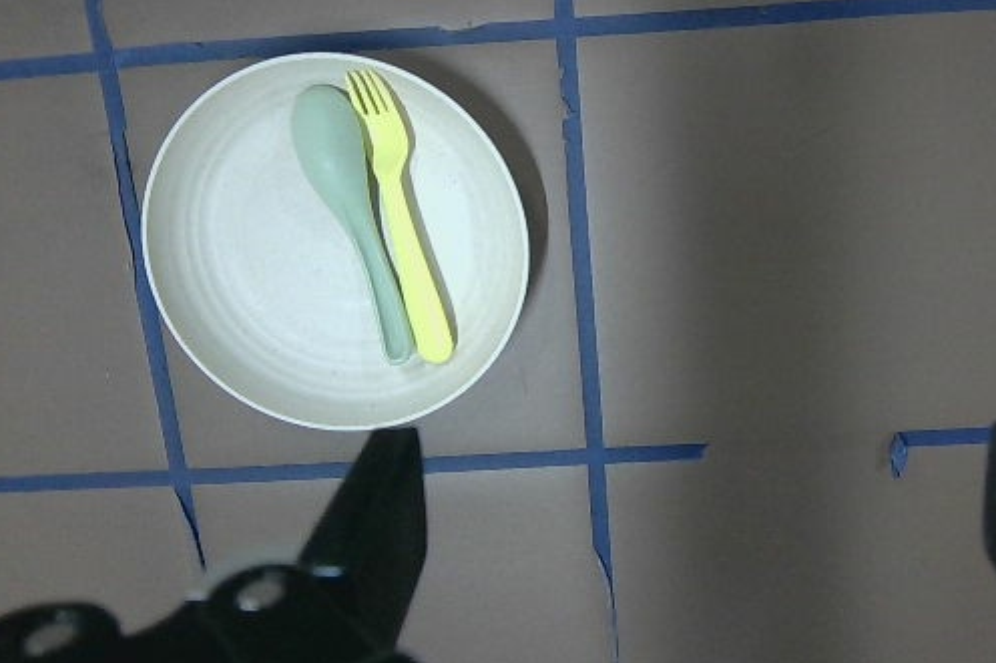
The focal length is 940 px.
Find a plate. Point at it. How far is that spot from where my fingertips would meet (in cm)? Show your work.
Where the fingertips would meet: pixel (702, 448), depth ≈ 15.9 cm
Plate: pixel (260, 282), depth ≈ 51.2 cm
Forward = object depth - fingertip depth = 51.2 - 15.9 = 35.3 cm
Right of the fingertips ≈ -21.6 cm
Down from the fingertips ≈ -0.5 cm
Distance = √(forward² + right² + down²) = √(35.3² + (-21.6)² + (-0.5)²) = 41.4 cm
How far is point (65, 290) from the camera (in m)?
0.517
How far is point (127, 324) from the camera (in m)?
0.522
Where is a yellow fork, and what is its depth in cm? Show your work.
Location: (370, 97)
Edges: (367, 71), (443, 361)
Size in pixels = √((443 - 367)² + (361 - 71)²) = 300 px
True size ≈ 15.8 cm
Distance from the camera = focal length × true size / size in pixels = 940 × 15.8 / 300 = 49.5 cm
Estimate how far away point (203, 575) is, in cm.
55.3
